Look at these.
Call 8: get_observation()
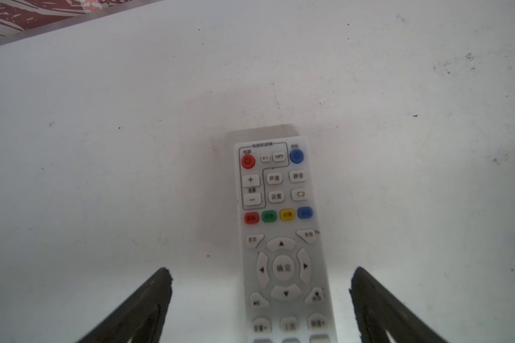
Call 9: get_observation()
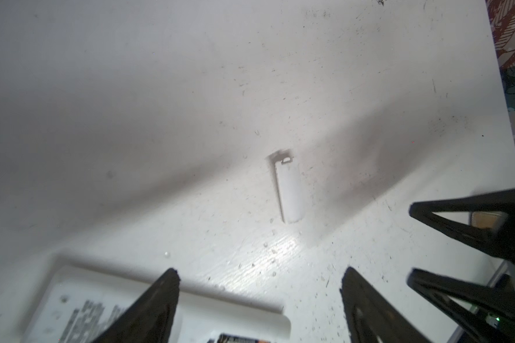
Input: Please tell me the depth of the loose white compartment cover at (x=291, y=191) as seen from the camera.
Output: Around 194 mm
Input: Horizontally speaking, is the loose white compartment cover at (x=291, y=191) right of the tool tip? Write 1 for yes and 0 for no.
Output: 1
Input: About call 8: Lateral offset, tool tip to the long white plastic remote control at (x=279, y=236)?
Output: 13 mm to the right
